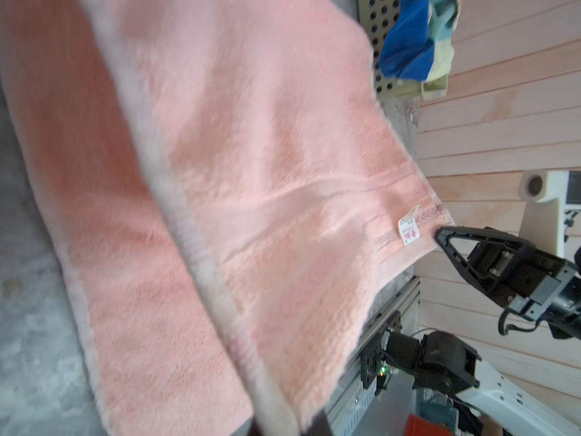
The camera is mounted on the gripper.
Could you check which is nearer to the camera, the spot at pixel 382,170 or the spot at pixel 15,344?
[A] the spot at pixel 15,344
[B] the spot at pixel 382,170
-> A
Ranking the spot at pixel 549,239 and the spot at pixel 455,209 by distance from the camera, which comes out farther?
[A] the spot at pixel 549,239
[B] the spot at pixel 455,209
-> B
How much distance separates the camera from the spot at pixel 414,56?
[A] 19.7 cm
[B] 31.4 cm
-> B
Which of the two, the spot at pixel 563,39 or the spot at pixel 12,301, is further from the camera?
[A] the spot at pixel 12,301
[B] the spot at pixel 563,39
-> B
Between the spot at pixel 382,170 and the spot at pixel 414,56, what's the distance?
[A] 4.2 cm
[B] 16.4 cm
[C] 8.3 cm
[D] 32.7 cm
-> B
